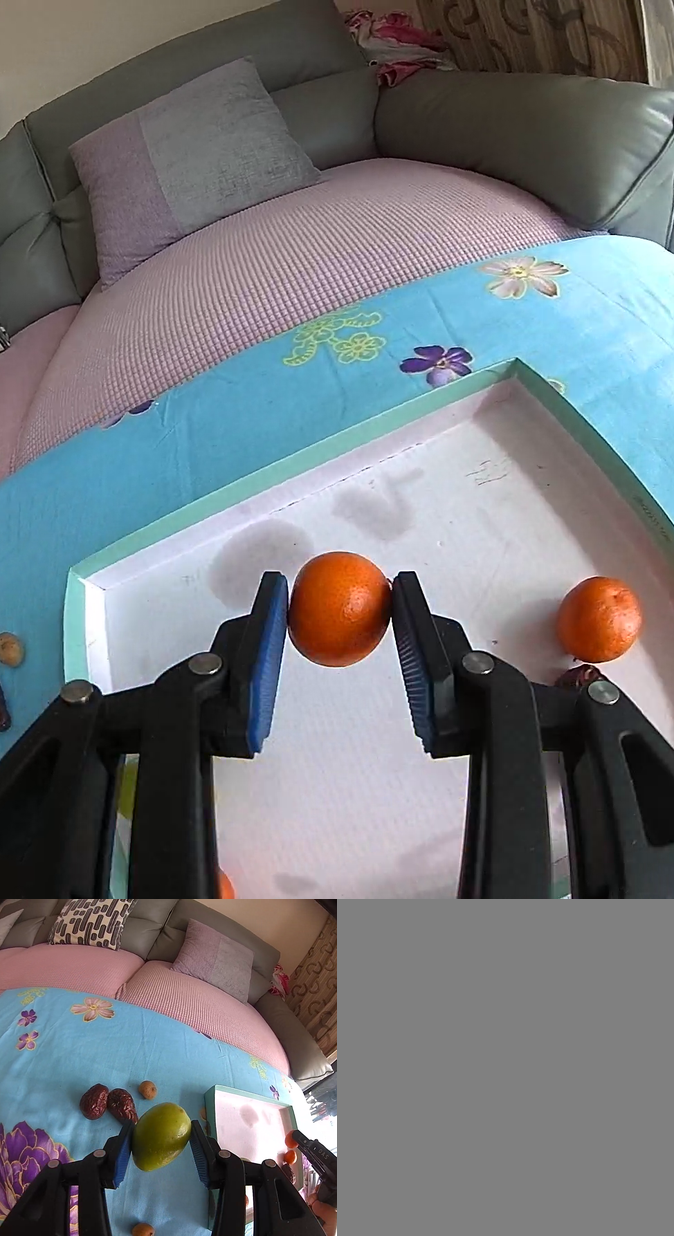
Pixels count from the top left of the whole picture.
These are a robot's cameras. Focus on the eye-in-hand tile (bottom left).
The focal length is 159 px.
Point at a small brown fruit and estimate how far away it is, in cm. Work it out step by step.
Pixel: (147, 1089)
Endpoints: (140, 1082), (155, 1097)
Apparent span = sqrt((155 - 140)**2 + (1097 - 1082)**2) = 21 px
Real span ~ 2.7 cm
Depth = focal length * real span / apparent span = 159 * 2.7 / 21 = 20.4 cm
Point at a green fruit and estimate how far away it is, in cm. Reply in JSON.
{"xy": [161, 1136], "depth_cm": 9.4}
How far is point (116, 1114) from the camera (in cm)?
18.2
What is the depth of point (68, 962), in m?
0.345
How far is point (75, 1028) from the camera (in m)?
0.229
